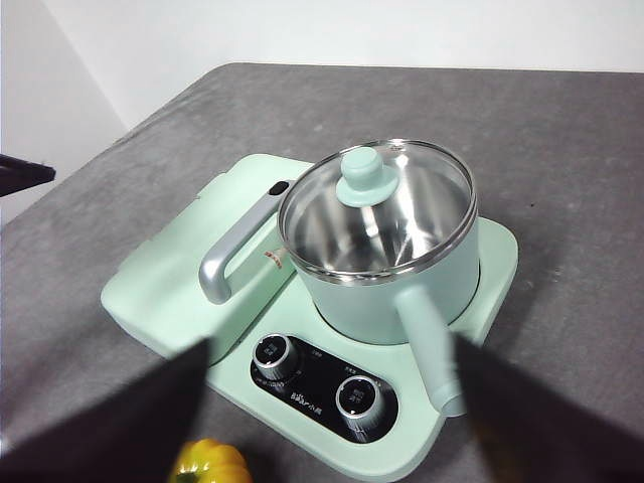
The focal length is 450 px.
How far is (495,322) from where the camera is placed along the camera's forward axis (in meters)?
0.42

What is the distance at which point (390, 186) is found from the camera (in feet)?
1.09

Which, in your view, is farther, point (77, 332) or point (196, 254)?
point (77, 332)

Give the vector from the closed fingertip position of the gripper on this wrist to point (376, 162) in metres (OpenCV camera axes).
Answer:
(0.032, -0.084, 0.197)

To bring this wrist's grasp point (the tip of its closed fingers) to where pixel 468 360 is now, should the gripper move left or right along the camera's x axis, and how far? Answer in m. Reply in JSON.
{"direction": "right", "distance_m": 0.030}

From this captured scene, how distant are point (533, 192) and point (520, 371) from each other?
8.82 inches

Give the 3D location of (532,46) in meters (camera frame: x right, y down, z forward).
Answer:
(0.298, -0.285, 0.671)

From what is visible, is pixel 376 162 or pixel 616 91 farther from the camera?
pixel 616 91

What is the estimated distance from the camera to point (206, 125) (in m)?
0.86

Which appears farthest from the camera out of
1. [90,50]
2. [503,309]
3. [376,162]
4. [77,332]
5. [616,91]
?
[90,50]

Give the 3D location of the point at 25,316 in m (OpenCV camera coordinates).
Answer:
(-0.406, 0.102, 0.608)

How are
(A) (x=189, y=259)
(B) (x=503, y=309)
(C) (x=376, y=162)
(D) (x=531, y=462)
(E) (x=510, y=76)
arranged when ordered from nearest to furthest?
1. (D) (x=531, y=462)
2. (C) (x=376, y=162)
3. (B) (x=503, y=309)
4. (A) (x=189, y=259)
5. (E) (x=510, y=76)

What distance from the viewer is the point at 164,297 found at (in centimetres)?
42.8

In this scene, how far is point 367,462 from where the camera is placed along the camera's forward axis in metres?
0.31

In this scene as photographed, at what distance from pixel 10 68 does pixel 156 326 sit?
1.22 m

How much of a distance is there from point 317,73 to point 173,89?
1.793 ft

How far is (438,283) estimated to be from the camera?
12.69 inches

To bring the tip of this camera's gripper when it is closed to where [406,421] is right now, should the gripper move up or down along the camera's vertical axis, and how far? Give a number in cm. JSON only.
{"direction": "down", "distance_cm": 9.9}

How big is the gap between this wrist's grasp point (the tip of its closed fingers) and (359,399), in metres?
0.22

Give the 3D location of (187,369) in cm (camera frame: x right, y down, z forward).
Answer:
(-3.2, 2.9, 10.2)

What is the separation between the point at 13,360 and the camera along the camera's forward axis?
1.820 ft

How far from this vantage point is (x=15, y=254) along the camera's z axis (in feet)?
2.37

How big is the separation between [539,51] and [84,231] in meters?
0.74

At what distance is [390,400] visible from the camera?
0.33 m

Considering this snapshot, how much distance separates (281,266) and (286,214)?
0.255 feet

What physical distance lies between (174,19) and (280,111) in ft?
1.47

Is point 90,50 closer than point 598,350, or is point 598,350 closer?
point 598,350
